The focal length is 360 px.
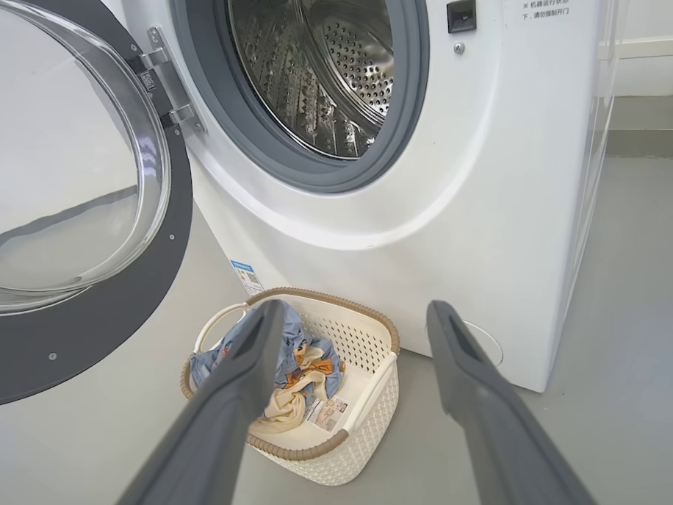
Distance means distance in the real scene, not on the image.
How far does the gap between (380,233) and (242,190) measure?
231mm

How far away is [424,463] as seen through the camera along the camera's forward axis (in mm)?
432

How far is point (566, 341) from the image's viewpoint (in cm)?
50.4

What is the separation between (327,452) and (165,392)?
1.333ft

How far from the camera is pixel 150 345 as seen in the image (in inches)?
28.77

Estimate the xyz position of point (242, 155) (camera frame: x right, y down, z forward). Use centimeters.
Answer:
(-13.0, -13.5, 50.3)

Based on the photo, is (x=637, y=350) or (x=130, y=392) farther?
(x=130, y=392)

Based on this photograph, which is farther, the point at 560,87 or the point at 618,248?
the point at 618,248

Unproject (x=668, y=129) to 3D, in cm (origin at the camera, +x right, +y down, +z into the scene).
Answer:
(68.3, -25.2, 70.2)

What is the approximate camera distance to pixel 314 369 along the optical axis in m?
0.547

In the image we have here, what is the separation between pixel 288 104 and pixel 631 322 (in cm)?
58.9

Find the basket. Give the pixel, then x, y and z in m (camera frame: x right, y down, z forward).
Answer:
(344,459), at (0.009, 0.211, 0.368)

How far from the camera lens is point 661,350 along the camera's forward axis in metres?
0.454

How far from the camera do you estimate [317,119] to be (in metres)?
0.564

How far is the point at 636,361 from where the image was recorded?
45.3cm

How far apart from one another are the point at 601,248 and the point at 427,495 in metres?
0.505

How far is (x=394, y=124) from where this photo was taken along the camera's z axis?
0.334 m

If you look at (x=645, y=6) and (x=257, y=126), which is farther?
(x=645, y=6)
